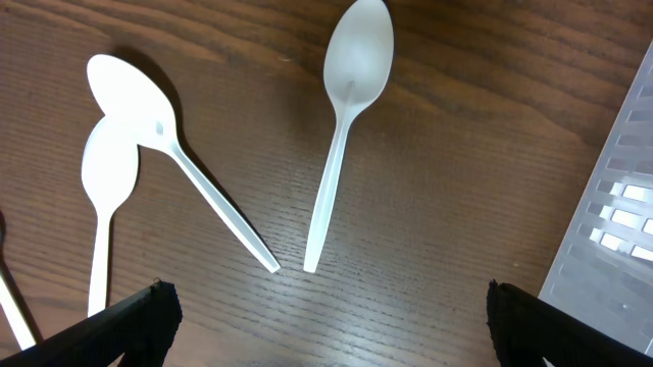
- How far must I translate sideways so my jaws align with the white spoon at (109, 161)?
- 143 millimeters left
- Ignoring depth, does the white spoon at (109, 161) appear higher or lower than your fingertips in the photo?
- higher
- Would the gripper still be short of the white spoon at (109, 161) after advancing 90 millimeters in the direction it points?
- yes
